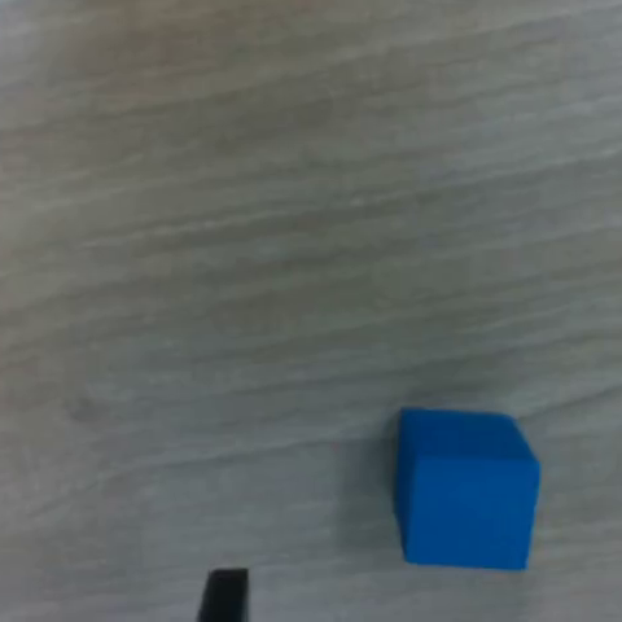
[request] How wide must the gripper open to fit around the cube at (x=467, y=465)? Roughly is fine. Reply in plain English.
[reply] About 31 mm, judging by the image.
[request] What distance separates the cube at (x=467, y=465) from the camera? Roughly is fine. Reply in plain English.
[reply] Its depth is about 160 mm.
